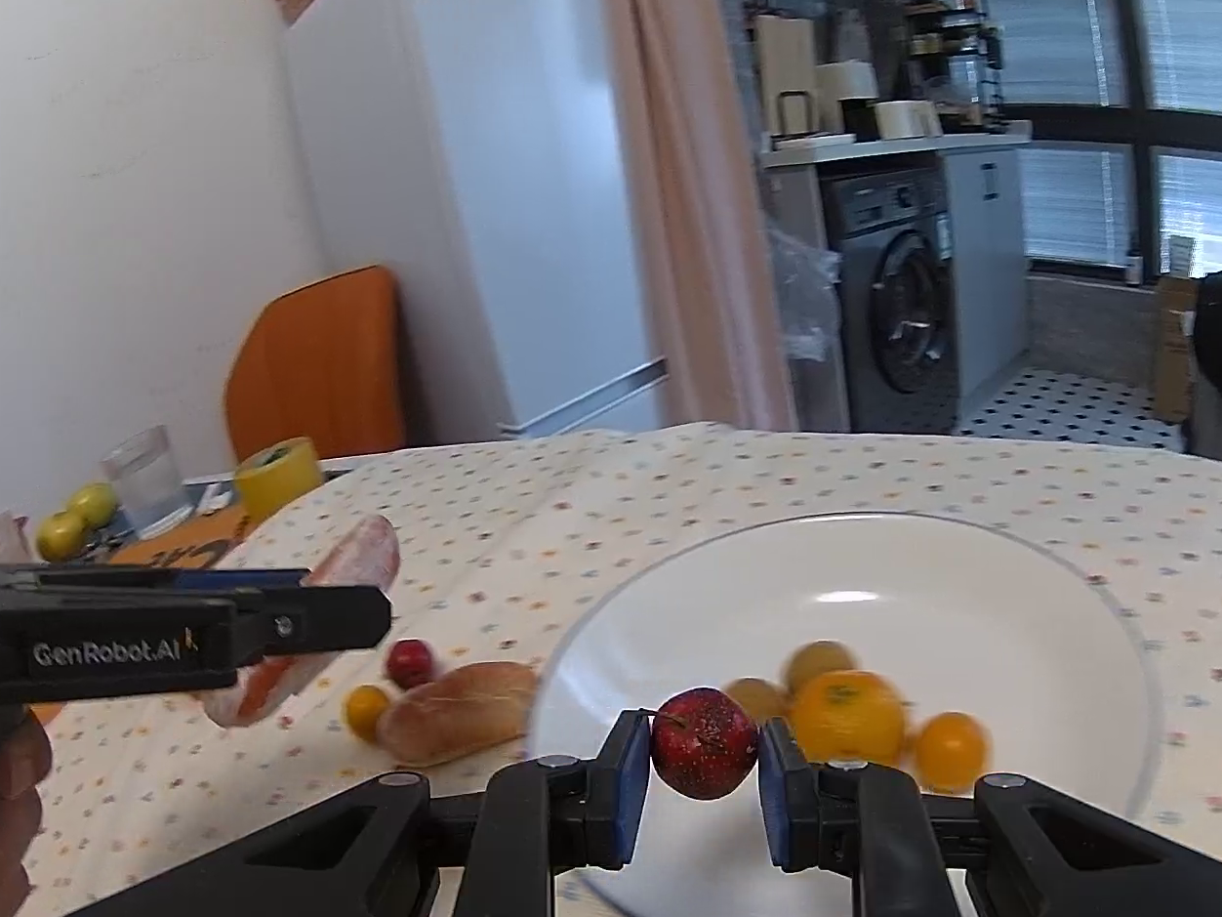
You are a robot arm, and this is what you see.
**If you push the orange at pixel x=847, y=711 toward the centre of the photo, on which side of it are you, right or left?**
right

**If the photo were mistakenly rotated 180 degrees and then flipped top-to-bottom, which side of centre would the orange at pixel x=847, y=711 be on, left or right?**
left

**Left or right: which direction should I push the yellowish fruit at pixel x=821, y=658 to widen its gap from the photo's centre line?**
right

